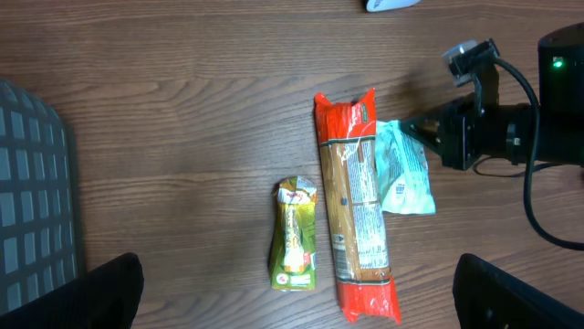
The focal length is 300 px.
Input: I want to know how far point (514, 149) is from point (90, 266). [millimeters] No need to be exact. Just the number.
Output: 508
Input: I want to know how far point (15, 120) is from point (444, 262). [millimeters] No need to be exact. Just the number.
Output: 527
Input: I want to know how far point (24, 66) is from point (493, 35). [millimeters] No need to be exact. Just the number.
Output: 660
